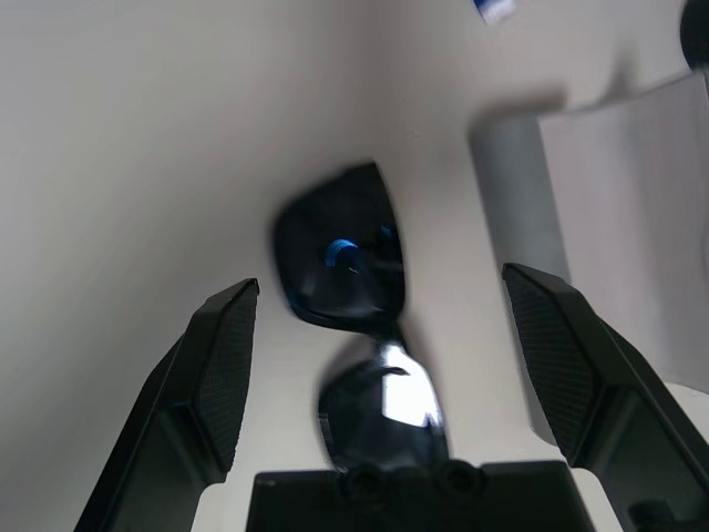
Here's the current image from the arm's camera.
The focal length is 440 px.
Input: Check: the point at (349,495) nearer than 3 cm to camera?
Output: no
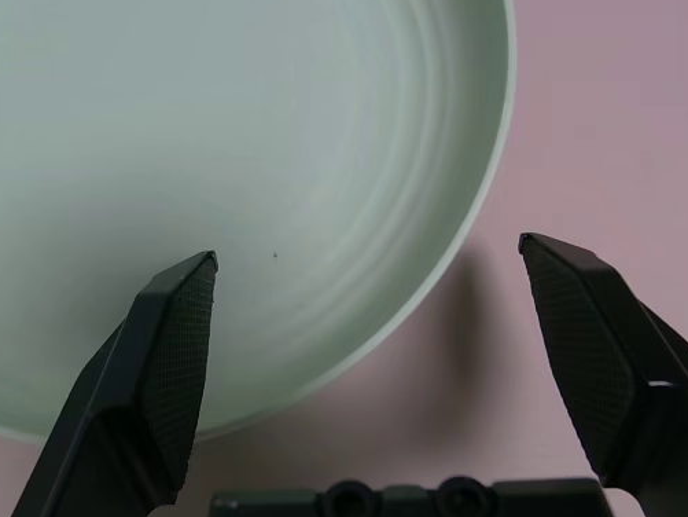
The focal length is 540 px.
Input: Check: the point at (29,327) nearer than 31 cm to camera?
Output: yes
